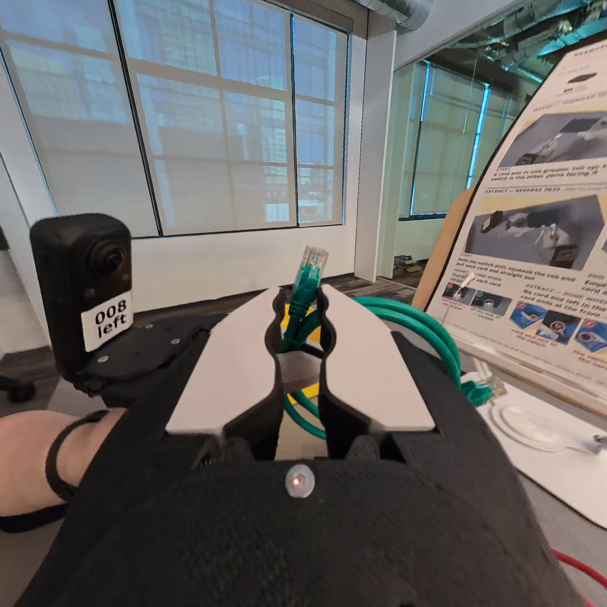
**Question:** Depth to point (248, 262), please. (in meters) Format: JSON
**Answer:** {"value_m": 2.99}

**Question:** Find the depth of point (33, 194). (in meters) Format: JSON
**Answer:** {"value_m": 1.95}

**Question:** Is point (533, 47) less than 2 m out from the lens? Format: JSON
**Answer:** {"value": false}

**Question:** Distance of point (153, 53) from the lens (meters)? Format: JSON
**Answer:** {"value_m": 2.11}

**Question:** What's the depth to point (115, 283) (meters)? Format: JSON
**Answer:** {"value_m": 0.16}

